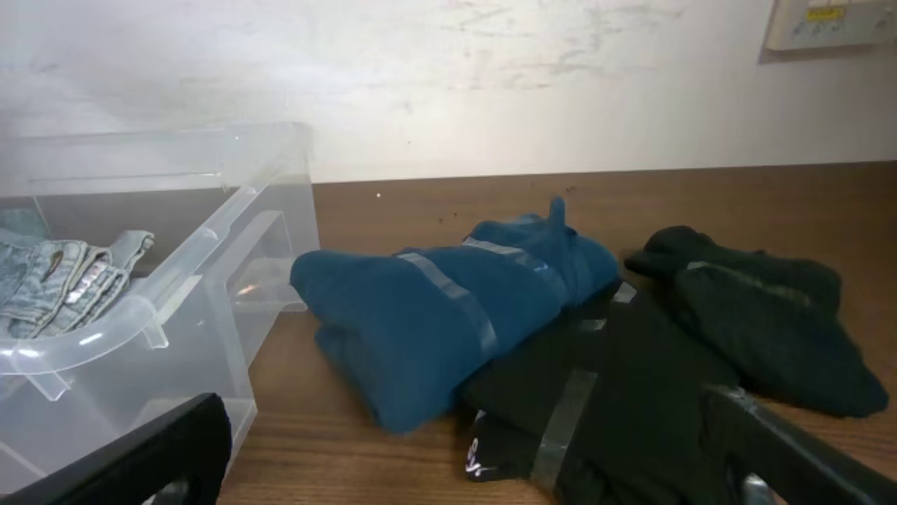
Input: How far left or right of the fingertips is the container at pixel (210, 188)?
(A) right 20.3 centimeters
(B) left 20.3 centimeters
Output: B
Input: Determine the left-right offset of the blue garment at pixel (425, 310) from the fingertips. Measure in cm.
Output: left 1.2 centimeters
Input: how far forward must the claw go to be level with the blue garment at pixel (425, 310)
(A) 15.4 centimeters
(B) 33.5 centimeters
Output: A
Input: How far ahead of your fingertips is the container at pixel (210, 188), counting only the way the gripper faces?
(A) 8.0 centimeters
(B) 30.3 centimeters
(C) 15.5 centimeters
Output: B
